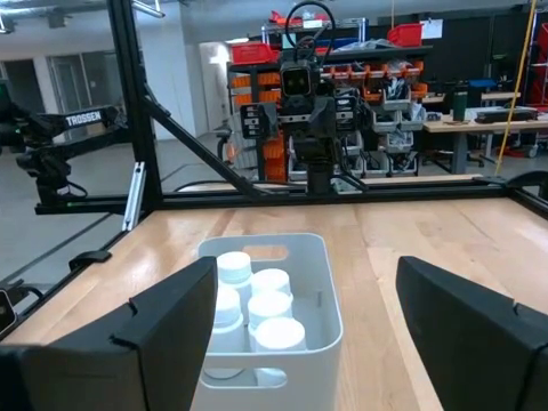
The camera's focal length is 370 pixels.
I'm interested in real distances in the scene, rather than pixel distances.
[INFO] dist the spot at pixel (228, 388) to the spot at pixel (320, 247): 18 cm.
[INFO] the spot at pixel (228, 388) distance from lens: 24 cm.
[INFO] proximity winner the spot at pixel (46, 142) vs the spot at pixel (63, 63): The spot at pixel (46, 142).
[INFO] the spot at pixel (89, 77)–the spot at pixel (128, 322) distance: 557 cm.
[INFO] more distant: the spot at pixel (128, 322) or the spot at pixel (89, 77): The spot at pixel (89, 77).
